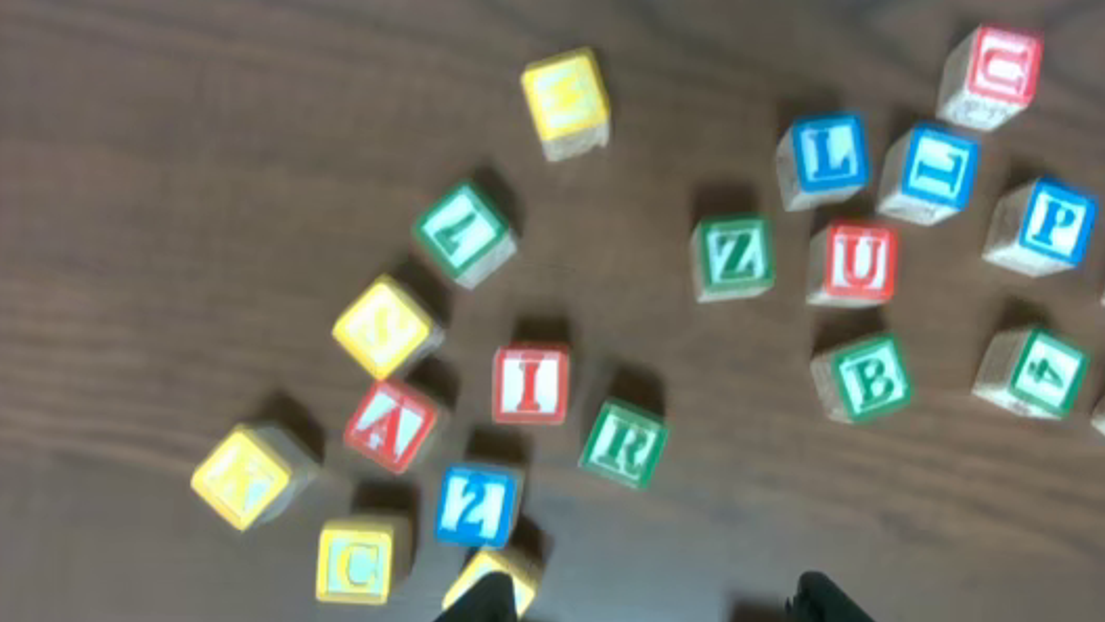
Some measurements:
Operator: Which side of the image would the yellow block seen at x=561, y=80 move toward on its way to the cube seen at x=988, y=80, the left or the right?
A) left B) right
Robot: B) right
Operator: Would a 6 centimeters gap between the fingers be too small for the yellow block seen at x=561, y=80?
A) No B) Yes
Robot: A) No
